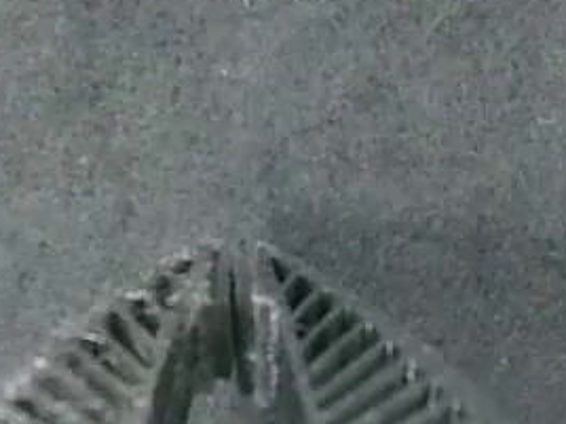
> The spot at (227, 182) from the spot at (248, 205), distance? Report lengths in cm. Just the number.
0.5
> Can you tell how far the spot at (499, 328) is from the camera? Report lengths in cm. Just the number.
13.6
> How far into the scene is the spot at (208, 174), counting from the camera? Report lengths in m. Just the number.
0.137
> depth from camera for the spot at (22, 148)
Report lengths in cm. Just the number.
13.9
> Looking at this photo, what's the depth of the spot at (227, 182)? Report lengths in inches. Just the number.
5.4
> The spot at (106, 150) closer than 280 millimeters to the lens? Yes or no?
Yes.
